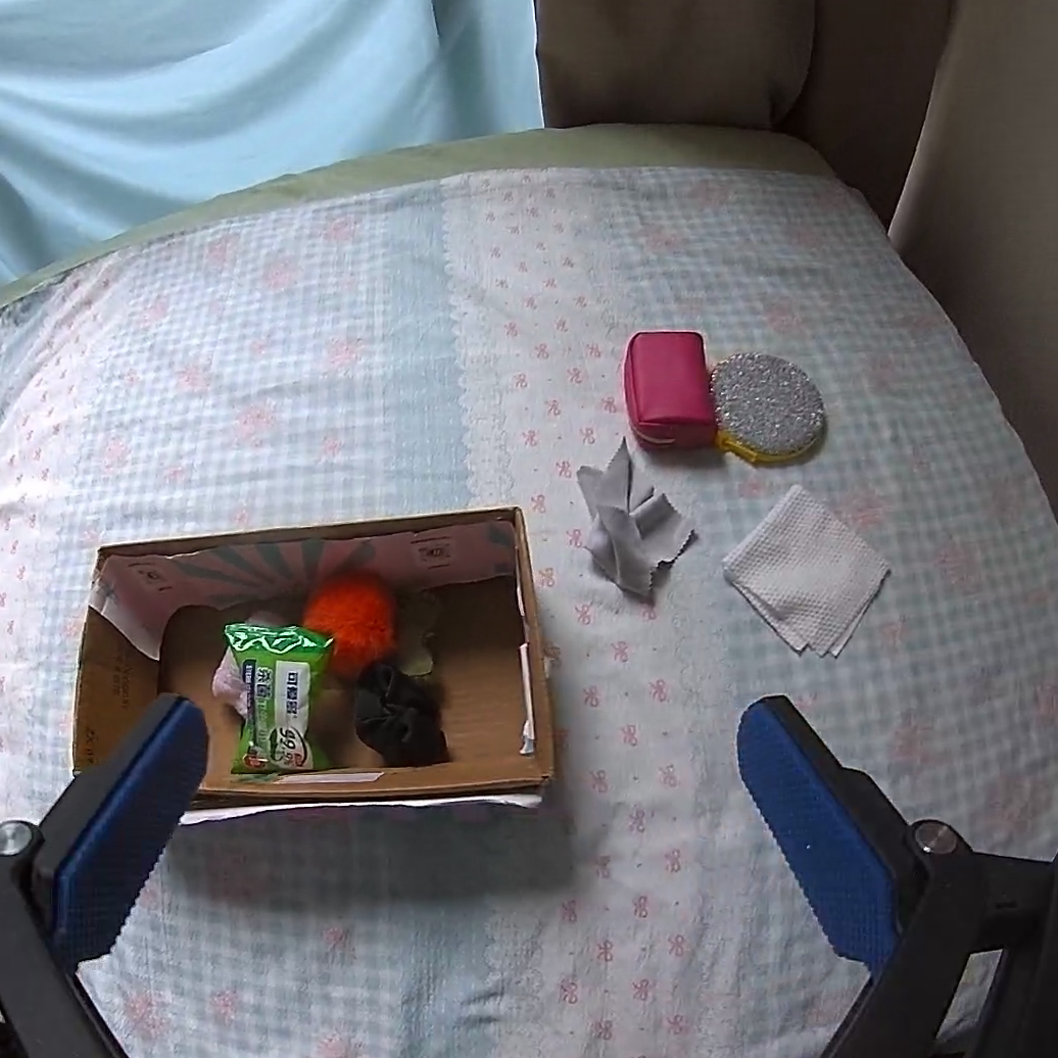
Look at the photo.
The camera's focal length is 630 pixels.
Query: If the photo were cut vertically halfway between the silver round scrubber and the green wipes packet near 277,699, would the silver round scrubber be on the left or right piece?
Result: Right.
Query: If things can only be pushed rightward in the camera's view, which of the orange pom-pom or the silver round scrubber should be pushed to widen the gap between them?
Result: The silver round scrubber.
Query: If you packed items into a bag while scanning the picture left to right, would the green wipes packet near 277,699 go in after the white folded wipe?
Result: No.
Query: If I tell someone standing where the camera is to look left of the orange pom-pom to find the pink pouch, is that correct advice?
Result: No.
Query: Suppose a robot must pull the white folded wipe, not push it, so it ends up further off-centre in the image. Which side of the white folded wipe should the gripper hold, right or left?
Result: Right.
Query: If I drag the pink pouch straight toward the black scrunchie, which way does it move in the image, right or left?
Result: Left.
